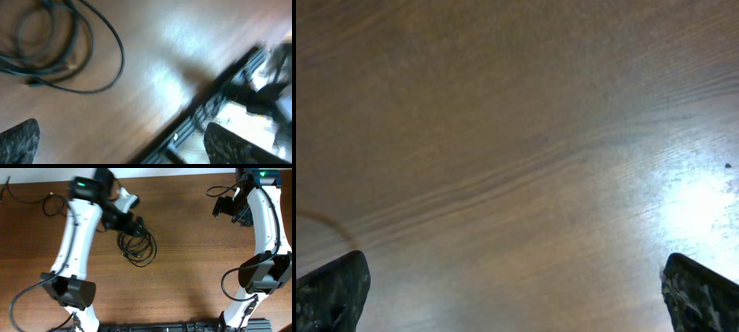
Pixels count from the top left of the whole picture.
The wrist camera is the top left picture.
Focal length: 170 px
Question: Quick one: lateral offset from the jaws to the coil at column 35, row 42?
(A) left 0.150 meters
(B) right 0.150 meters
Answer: (A) left 0.150 meters

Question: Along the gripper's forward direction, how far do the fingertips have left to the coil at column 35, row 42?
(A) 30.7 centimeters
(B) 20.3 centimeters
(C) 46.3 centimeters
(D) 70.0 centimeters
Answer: (B) 20.3 centimeters

